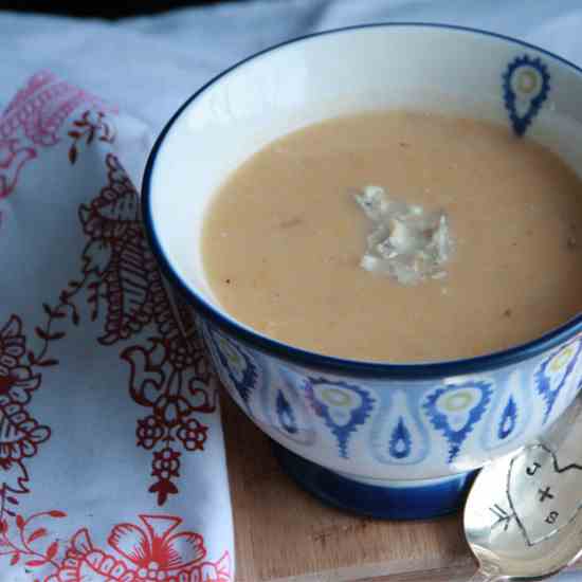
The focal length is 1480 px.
Input: What is the distance between the camera and the crumbled cheese on soup?
Output: 14.1 inches
Input: Tell me: the surface at column 490, row 275 or the surface at column 17, row 191, which is nearer the camera?
Output: the surface at column 490, row 275
Input: The surface at column 362, row 489 to the crumbled cheese on soup at column 404, row 238, how far?
Output: 2.4 inches
Input: What is the depth value of the surface at column 471, row 109?
Output: 15.7 inches
Input: From where this photo was taken, how far away is the surface at column 362, row 489?
Output: 14.2 inches
